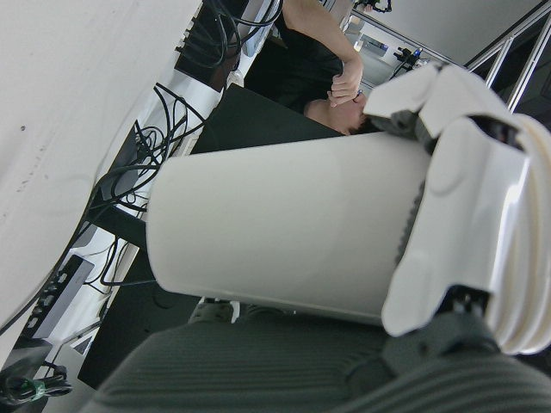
**Question:** How far is the point at (87, 321) from me, looking through this camera?
**Answer:** 87.0 cm.

**Question:** How far is the point at (283, 338) from me, looking through this camera?
**Answer:** 9.0 cm.

**Question:** How far is the point at (440, 265) from me, looking through this camera?
**Answer:** 7.8 cm.

**Question:** How far is the point at (123, 74) from me, looking through this camera?
**Answer:** 36.8 cm.

**Question:** How far is the point at (236, 276) from me, looking through this camera?
**Answer:** 12.0 cm.

